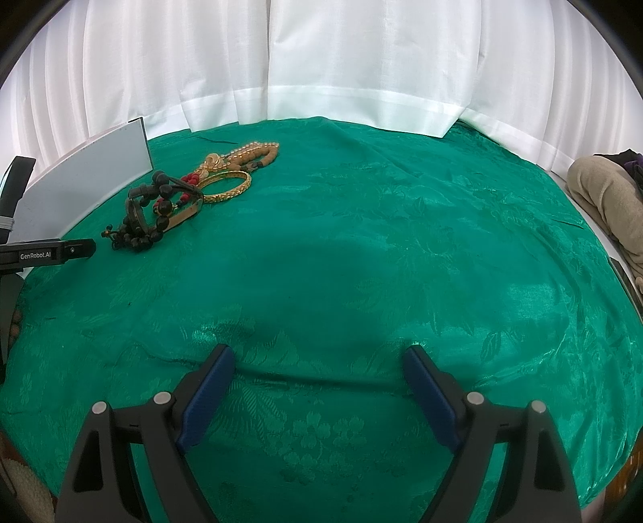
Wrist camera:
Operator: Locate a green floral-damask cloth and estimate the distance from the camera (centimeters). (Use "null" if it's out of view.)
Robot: [361, 250], 16.5 centimeters
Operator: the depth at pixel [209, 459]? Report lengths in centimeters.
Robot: 7.5 centimeters.
